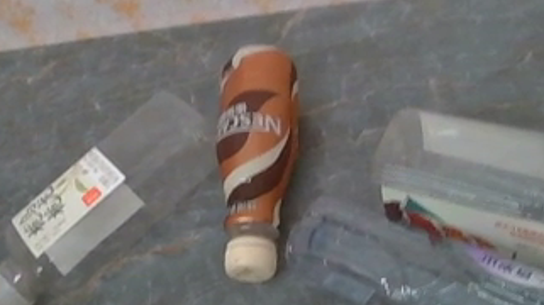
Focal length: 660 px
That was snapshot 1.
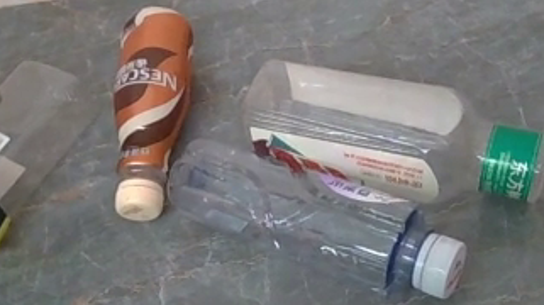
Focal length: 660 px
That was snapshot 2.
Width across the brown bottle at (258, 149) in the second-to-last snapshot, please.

0.050 metres

